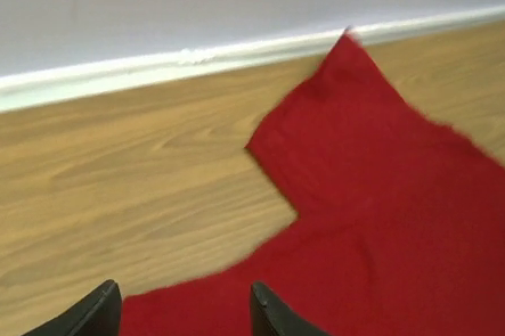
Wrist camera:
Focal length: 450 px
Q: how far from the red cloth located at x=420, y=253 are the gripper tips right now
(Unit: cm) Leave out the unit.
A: 33.1
